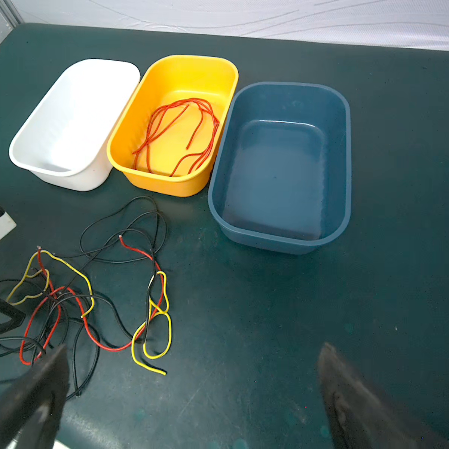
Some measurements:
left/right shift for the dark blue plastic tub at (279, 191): 133 mm right
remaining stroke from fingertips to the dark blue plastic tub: 290 mm
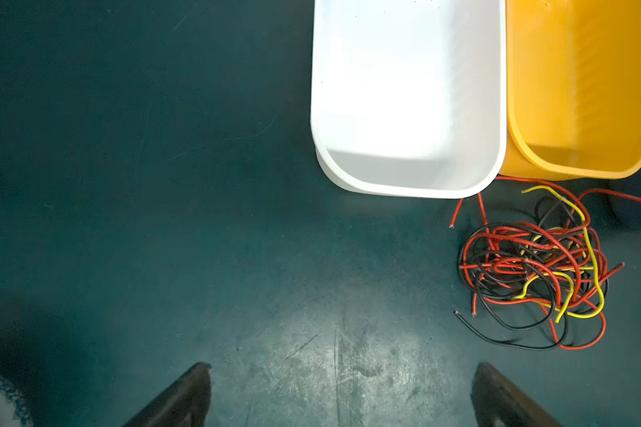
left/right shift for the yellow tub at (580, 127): 287 mm right
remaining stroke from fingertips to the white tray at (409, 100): 243 mm
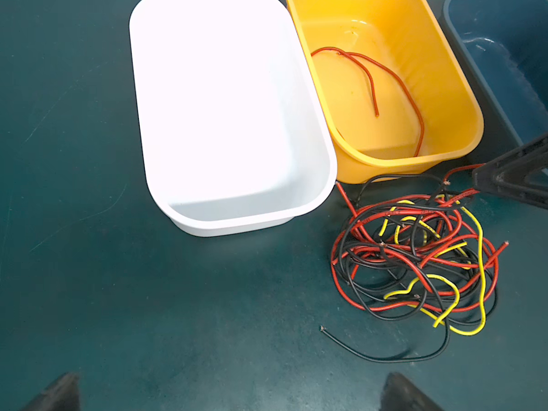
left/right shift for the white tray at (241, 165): 18 mm right
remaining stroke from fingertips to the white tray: 258 mm
